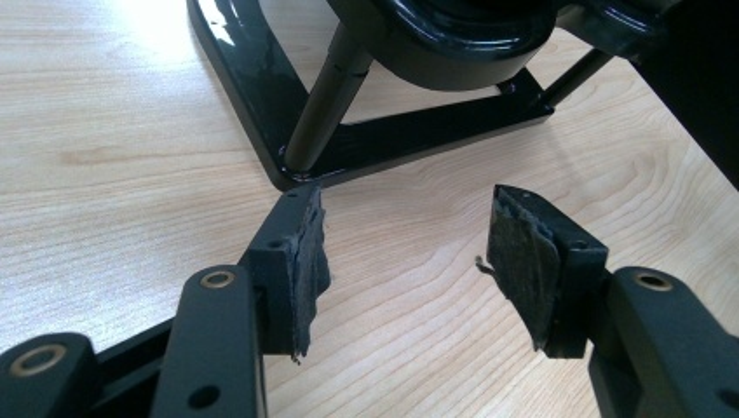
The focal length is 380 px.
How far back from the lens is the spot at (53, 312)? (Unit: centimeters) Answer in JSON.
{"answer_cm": 12.5}
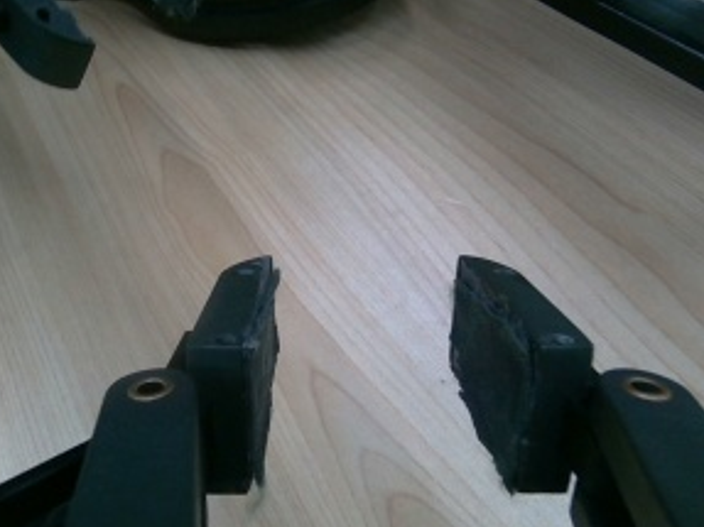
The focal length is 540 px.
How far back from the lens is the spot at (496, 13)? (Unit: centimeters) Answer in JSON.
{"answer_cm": 26.0}
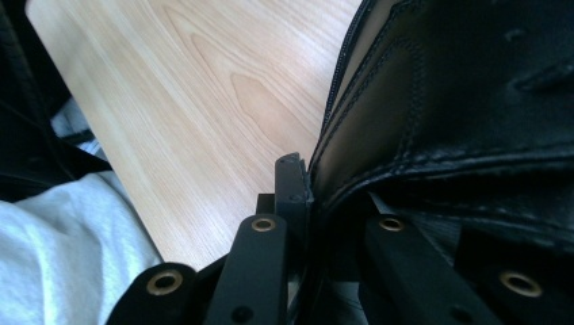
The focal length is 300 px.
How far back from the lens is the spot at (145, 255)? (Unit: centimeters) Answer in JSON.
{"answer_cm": 21.7}
